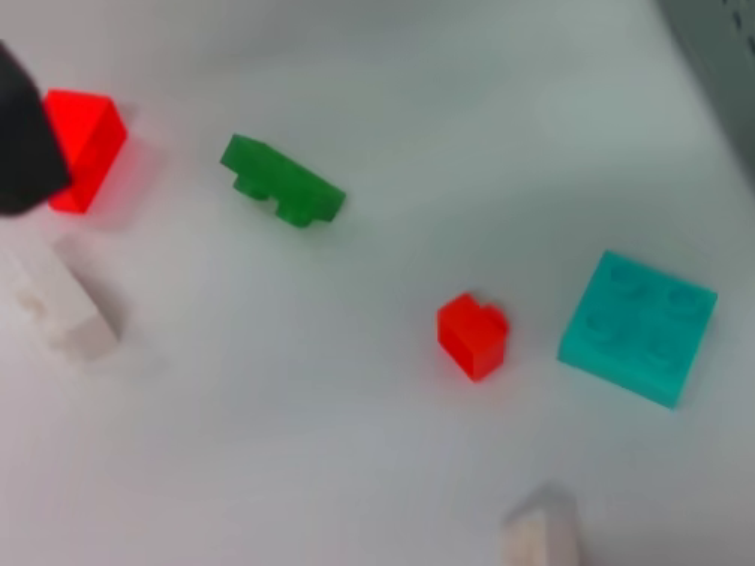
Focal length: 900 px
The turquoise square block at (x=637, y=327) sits 22.7 cm from the camera.
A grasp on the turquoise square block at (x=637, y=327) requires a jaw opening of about 3.1 cm.
